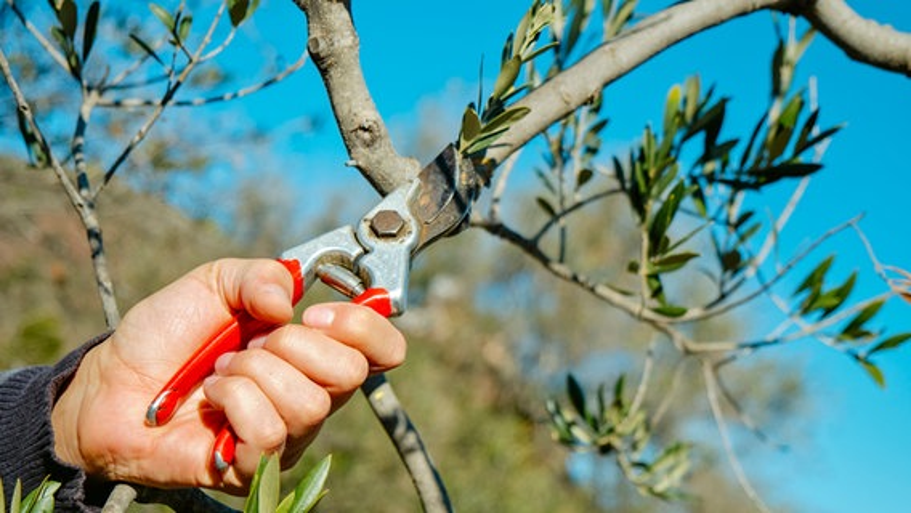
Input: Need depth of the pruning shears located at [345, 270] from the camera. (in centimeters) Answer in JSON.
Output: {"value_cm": 63.0}
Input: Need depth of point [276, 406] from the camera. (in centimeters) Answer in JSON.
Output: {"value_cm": 54.7}
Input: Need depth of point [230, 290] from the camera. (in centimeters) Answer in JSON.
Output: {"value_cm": 60.8}
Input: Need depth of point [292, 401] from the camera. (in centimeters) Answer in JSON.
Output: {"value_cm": 54.7}
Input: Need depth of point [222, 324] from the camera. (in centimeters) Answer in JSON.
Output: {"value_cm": 61.6}
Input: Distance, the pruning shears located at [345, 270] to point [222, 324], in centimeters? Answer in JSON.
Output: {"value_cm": 6.3}
